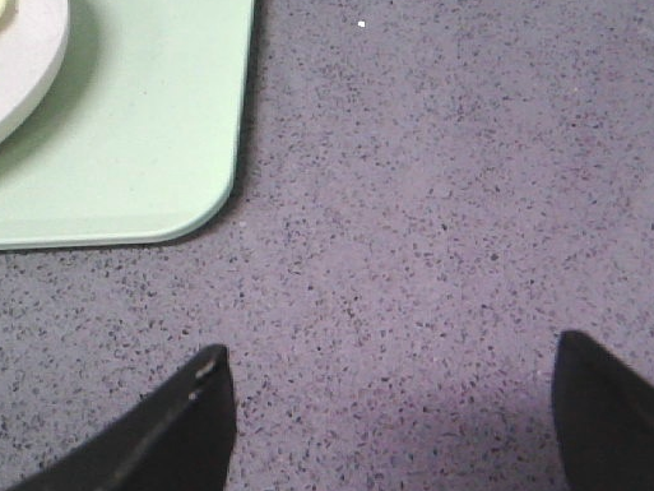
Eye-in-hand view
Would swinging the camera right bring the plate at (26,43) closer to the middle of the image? No
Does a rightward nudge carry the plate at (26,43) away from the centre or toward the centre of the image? Toward the centre
